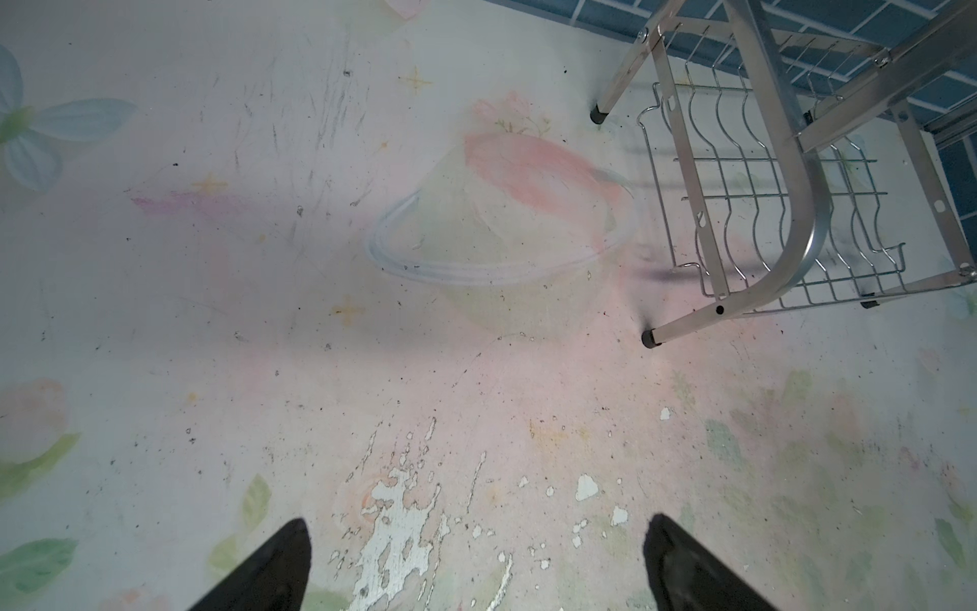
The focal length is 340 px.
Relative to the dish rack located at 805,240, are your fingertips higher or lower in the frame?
lower
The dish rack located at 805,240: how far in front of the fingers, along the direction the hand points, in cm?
12.7 cm
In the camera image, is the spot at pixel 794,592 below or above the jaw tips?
below
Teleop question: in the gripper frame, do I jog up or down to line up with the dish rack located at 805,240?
up
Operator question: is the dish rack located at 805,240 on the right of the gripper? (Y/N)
Y
